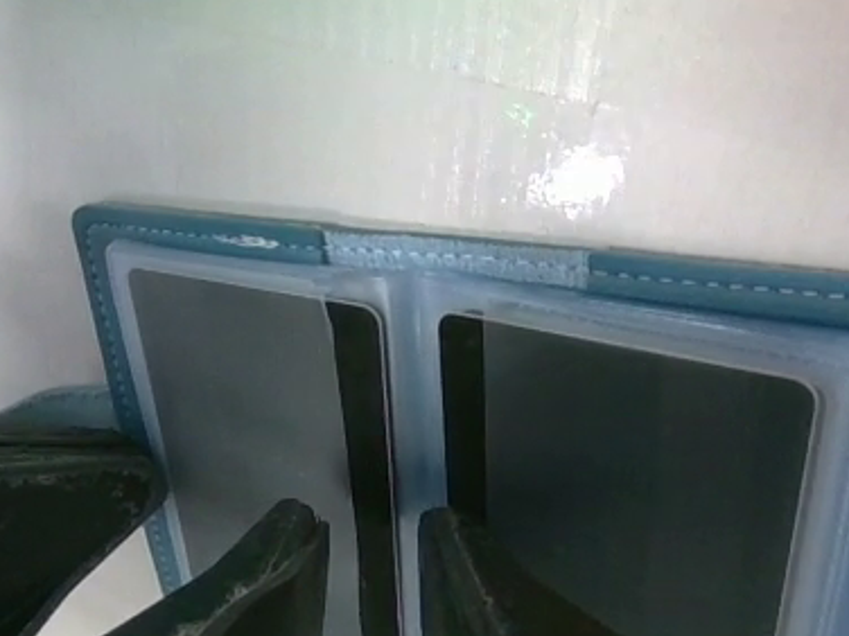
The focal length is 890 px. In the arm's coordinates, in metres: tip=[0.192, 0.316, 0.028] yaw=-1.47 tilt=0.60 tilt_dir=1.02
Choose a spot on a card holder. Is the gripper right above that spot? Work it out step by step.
Card holder: pixel (795, 456)
Spot straight below the gripper: (389, 502)
Offset right in the picture: about 0.060 m
Offset up in the picture: about 0.030 m
Picture right, in the arm's axes = (cos(yaw), sin(yaw)) = (cos(-1.47), sin(-1.47)) = (0.101, -0.995)
Picture up, in the arm's axes = (-sin(yaw), cos(yaw)) = (0.995, 0.101)
Move = offset right * picture right + offset up * picture up = 0.060 * (0.101, -0.995) + 0.030 * (0.995, 0.101) = (0.036, -0.057) m
Target = tip + move = (0.192, 0.316) + (0.036, -0.057) = (0.228, 0.259) m
Distance to move = sqrt(0.036^2 + (-0.057)^2) = 0.067 m
Lined up (within 0.02 m)? 0.067 >= 0.02, so no
